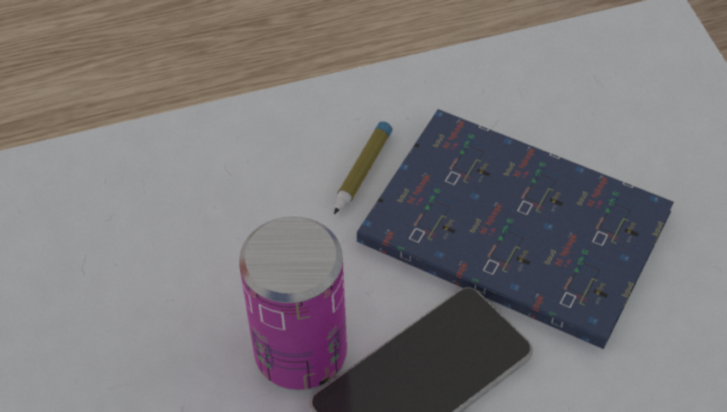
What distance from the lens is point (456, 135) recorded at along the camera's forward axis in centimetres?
101.3

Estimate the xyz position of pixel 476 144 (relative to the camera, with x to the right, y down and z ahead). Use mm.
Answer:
(88, -48, 1007)

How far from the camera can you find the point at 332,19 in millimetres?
2210

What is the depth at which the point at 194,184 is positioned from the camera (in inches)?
39.53

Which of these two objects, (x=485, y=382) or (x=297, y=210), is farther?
(x=297, y=210)

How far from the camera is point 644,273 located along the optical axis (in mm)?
949

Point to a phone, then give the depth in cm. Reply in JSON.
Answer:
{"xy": [432, 362], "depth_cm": 89.7}

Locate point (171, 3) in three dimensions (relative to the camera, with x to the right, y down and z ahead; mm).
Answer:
(-333, -353, 2239)

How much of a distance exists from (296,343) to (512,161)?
25.5 centimetres

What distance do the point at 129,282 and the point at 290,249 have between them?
186 mm

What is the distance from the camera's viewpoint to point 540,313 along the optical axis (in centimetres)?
91.7

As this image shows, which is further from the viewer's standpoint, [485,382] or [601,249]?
[601,249]

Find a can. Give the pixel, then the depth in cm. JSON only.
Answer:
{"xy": [295, 301], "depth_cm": 79.9}

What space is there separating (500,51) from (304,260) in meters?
0.35

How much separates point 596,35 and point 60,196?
464 mm

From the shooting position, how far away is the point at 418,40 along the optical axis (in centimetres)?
217.7

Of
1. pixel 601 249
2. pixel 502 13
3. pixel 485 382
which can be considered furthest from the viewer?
pixel 502 13

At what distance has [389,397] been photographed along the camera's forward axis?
2.892ft

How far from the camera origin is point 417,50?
2.16 metres
